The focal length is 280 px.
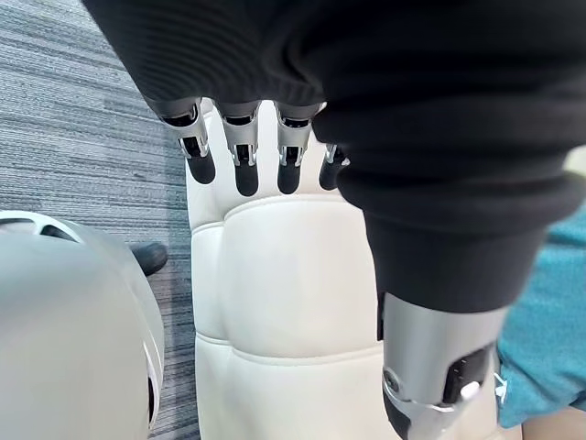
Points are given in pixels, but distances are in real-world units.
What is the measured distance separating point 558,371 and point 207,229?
641 mm

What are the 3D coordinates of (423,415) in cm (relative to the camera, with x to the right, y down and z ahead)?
(3.3, 5.1, 7.5)

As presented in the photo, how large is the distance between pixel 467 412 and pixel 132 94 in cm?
87.4

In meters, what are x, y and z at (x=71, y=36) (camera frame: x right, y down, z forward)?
(-0.475, -0.398, 0.572)

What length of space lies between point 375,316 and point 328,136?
0.313 m

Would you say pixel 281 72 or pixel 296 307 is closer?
pixel 281 72

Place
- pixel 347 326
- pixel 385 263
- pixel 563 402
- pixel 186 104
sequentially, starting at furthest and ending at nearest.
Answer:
pixel 563 402, pixel 347 326, pixel 186 104, pixel 385 263

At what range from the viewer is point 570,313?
0.452 meters

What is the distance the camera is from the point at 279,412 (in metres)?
0.332

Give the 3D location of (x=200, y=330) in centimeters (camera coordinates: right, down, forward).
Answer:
(-18.3, 18.7, 50.6)

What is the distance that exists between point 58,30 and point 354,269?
2.484 ft

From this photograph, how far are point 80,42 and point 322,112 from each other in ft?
2.554

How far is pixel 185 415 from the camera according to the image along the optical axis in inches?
23.18

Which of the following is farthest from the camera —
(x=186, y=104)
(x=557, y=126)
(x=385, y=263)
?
(x=186, y=104)

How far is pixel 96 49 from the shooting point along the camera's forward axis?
1.938ft

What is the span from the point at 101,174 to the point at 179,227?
0.591ft

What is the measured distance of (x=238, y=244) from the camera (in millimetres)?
403

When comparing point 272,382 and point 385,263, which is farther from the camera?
point 272,382

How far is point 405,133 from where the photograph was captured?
0.053 meters

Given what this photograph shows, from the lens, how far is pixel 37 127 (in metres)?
0.525

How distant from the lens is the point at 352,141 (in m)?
0.063

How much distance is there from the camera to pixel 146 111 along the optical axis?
0.626 meters
